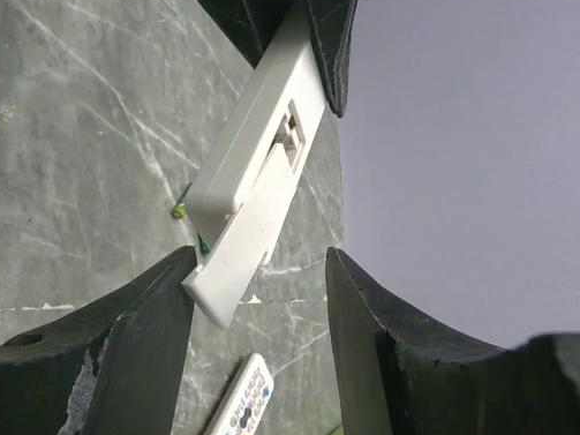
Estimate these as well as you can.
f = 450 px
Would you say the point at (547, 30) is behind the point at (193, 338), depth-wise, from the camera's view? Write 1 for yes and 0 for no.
1
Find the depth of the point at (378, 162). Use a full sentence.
The photo places the point at (378, 162) at a depth of 79.0 centimetres.
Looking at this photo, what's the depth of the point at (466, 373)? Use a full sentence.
The point at (466, 373) lies at roughly 4.5 centimetres from the camera.
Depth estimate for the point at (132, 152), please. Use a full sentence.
The distance between the lens and the point at (132, 152) is 35.4 centimetres.
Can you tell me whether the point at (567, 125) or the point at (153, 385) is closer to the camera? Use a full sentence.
The point at (567, 125) and the point at (153, 385) differ in depth, and the closer of them is the point at (153, 385).
